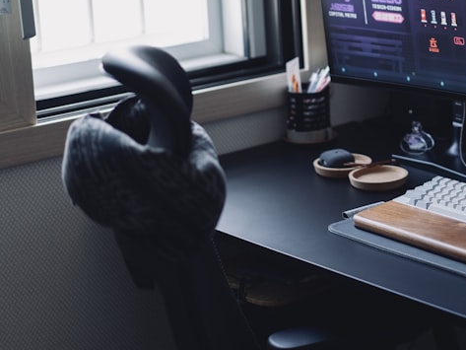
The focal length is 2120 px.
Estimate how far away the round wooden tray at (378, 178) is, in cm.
344.3
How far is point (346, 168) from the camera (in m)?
3.490
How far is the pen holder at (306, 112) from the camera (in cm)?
371.7
